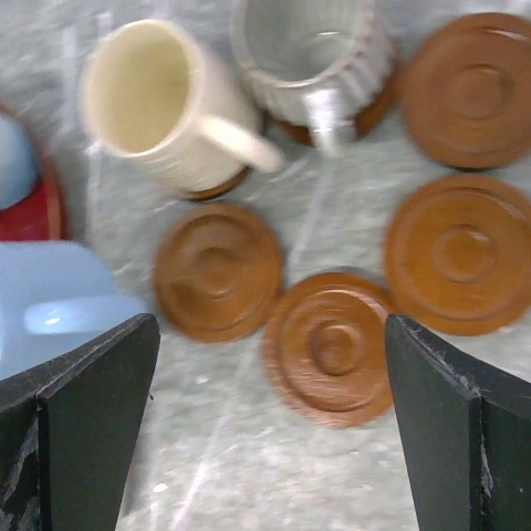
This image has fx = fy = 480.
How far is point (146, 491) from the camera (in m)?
0.39
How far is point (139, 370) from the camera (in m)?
0.13
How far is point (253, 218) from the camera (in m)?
0.37
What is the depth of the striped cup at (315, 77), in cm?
32.4
